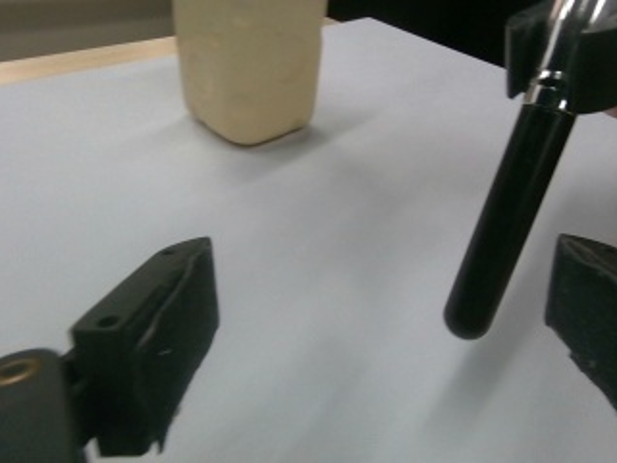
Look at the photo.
Input: What's the depth of the point at [423, 120] in this frame?
Output: 376 millimeters
Input: Any idea how far the point at [423, 120] is from the point at [558, 220]?
Output: 151 millimeters
Input: depth from camera for the point at [120, 149]
Output: 290 millimeters
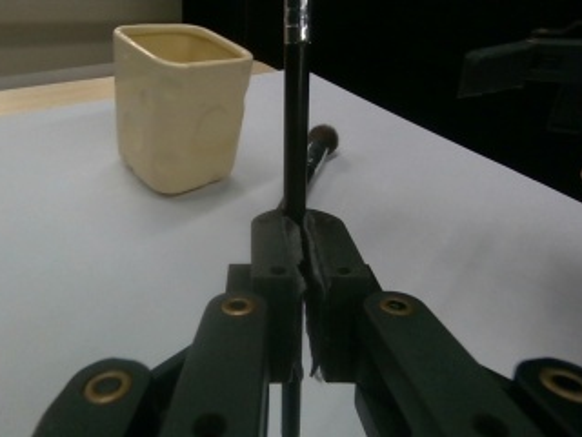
Input: What's the depth of the point at [195, 91] in this frame?
Output: 258 millimeters
Input: Any idea how far the point at [308, 306] is from the point at [264, 277]?
Output: 17 millimeters
Input: depth from camera for the point at [264, 277]
Output: 76 millimeters
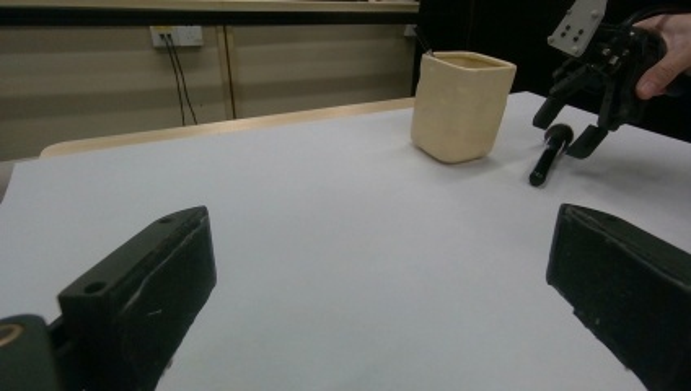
Input: What's the depth of the point at [46, 150] in this frame?
Output: 439 millimeters
Input: Any idea how far the point at [46, 150] is from the point at [577, 171]?
Output: 648 millimeters
Input: depth from camera for the point at [435, 180]
Output: 375 millimeters
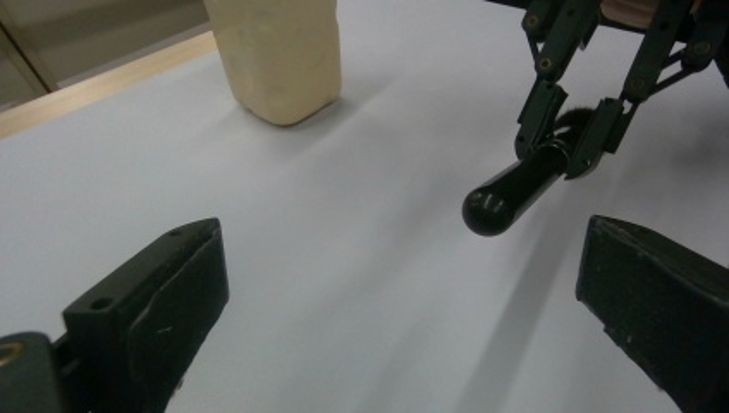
Input: What's the depth of the point at [599, 348] in this frame?
Output: 192 millimeters
Input: Any idea how far the point at [413, 21] is from the point at [30, 124]?
Output: 442 millimeters
Input: depth from camera for the point at [575, 174]
Output: 169 millimeters
